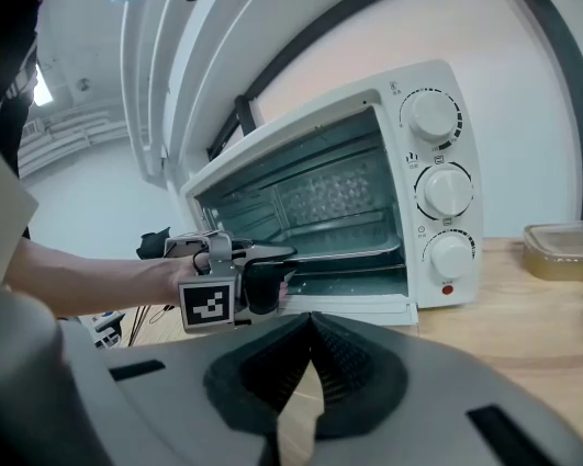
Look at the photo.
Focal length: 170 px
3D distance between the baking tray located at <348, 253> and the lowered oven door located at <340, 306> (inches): 2.8
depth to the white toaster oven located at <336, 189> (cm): 39.2
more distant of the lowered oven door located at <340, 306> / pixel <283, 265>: pixel <283, 265>
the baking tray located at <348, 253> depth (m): 0.213
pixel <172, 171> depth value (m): 2.006
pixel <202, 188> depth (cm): 26.2
